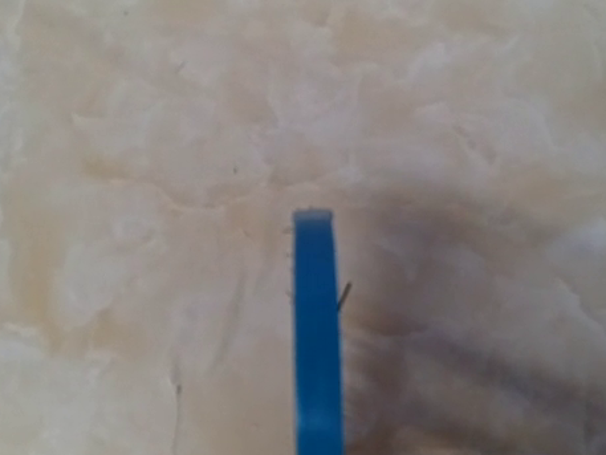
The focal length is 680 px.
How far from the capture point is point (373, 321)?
207 mm

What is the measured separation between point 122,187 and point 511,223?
0.131m

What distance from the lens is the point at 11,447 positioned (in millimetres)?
205

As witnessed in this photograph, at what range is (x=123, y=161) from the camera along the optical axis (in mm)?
234

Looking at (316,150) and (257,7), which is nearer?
(316,150)

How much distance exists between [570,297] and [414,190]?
0.061 meters

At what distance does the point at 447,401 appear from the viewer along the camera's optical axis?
19.7 cm

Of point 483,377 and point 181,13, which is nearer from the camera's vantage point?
point 483,377

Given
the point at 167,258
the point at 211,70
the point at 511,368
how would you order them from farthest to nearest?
the point at 211,70 > the point at 167,258 > the point at 511,368

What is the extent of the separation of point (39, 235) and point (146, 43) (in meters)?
0.083

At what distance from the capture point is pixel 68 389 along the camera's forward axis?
0.209 meters

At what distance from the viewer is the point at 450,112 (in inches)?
8.95

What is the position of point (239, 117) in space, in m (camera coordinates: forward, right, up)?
(0.235, -0.022, 0.038)

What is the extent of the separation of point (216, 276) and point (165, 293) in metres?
0.018

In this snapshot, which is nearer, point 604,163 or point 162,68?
point 604,163

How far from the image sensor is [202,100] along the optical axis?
0.239 meters

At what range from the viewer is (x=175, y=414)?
0.203 m

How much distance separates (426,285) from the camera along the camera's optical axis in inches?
8.22

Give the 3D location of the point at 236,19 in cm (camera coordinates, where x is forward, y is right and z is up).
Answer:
(24.9, -2.5, 7.8)

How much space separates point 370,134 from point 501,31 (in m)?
0.064

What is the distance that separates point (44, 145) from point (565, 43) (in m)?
0.194

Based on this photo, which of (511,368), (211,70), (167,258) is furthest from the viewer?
(211,70)

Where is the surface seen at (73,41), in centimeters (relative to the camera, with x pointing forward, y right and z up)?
(25.4, -9.0, 7.3)
